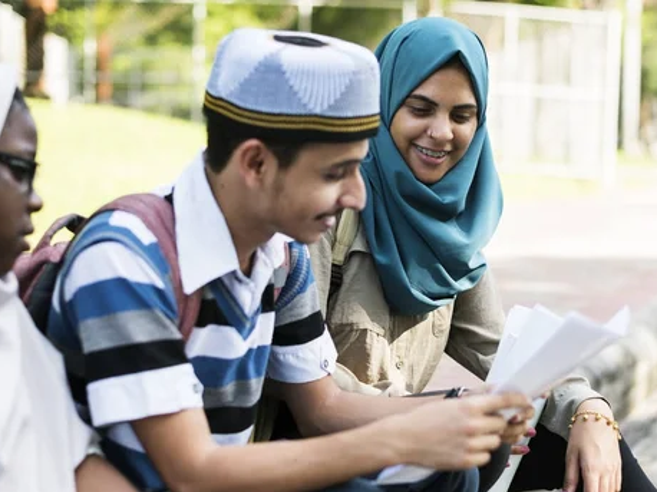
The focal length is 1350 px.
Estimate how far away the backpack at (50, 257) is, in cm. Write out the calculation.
Edge pixels: (18, 291), (200, 291)
True size ≈ 28.8 cm
Size in pixels = 200 - 18 = 182 px
Distance = focal length · true size / size in pixels = 1350 · 28.8 / 182 = 213.6 cm
